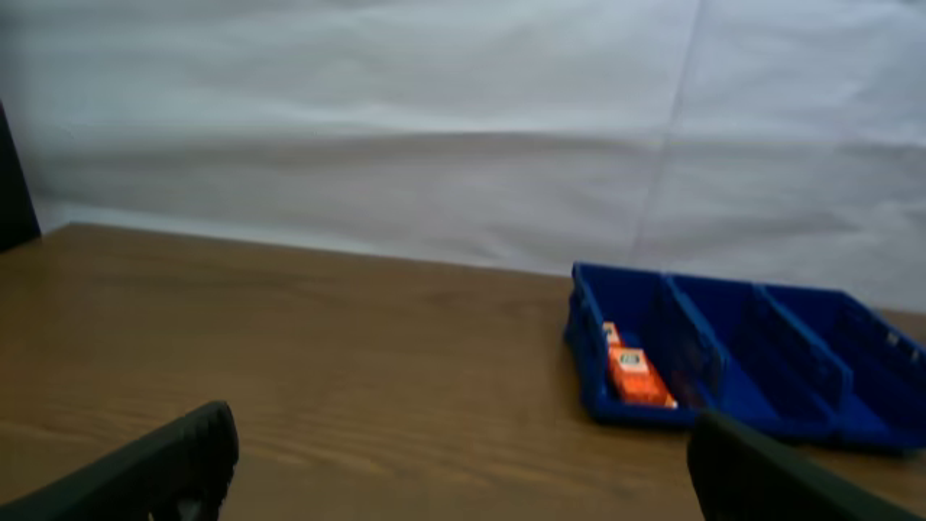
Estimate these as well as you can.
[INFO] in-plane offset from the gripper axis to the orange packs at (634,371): Right 146 mm / down 201 mm.
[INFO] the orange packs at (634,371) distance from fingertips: 367 mm.
